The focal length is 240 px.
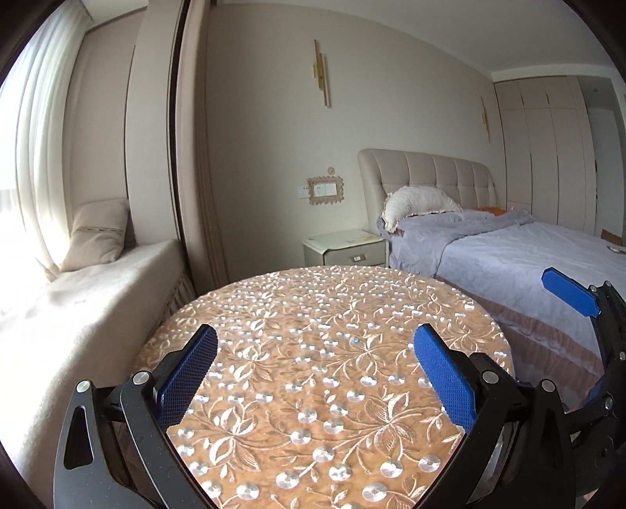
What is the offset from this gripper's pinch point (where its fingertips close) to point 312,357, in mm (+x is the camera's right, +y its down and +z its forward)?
(-4, 130, 268)

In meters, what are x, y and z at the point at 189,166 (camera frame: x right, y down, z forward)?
(-0.564, -0.430, 0.916)

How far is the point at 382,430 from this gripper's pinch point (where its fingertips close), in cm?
22.4

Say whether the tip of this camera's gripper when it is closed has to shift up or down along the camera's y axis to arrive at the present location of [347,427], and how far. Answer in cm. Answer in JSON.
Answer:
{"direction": "down", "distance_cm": 17.6}

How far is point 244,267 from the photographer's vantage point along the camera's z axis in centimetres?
164.4

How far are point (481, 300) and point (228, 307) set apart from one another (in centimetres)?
106.5

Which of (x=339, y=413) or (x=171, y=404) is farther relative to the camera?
(x=339, y=413)

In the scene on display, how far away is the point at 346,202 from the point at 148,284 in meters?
1.502

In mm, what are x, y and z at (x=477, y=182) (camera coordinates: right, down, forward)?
(1802, -888, 2136)

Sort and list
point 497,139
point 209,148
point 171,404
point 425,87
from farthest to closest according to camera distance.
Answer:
point 497,139 > point 425,87 > point 209,148 > point 171,404

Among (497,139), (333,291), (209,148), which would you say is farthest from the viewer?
(497,139)

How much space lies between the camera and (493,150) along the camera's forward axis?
230.4cm

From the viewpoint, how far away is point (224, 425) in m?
0.258

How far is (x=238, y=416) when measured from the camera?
276 millimetres

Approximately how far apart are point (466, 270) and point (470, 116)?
231.7cm

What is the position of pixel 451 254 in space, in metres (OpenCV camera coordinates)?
(0.702, -0.042, 1.105)

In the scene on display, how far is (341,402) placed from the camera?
29.7cm

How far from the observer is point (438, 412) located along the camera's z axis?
246 millimetres

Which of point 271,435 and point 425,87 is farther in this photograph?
point 425,87

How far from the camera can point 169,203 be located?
3.290 ft

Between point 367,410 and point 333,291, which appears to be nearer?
point 367,410

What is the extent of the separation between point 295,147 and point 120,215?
3.946 feet

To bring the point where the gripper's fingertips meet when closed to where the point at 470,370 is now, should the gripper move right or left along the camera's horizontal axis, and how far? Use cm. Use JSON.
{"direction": "right", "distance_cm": 5.9}

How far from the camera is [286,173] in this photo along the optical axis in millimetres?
1581

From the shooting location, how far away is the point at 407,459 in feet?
0.626

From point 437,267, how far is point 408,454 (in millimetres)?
1158

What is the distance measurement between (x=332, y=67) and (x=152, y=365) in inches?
81.94
